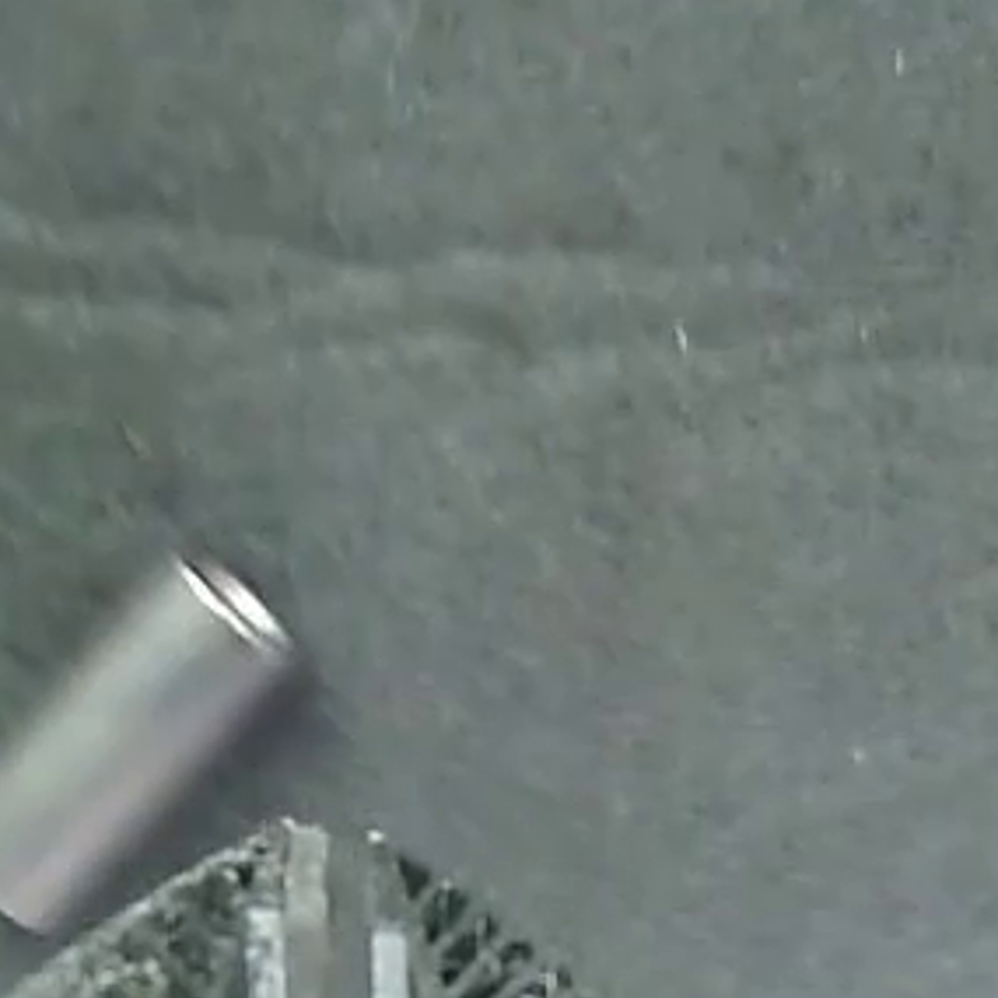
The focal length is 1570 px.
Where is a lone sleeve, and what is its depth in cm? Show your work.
Location: (117, 744)
Edges: (56, 687), (184, 801)
Size in the image = √((184 - 56)² + (801 - 687)²) = 171 px
True size ≈ 1.6 cm
Depth = focal length · true size / size in the image = 1570 · 1.6 / 171 = 14.7 cm
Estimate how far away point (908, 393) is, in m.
0.148
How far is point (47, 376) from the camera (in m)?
0.151
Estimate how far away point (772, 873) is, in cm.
15.5
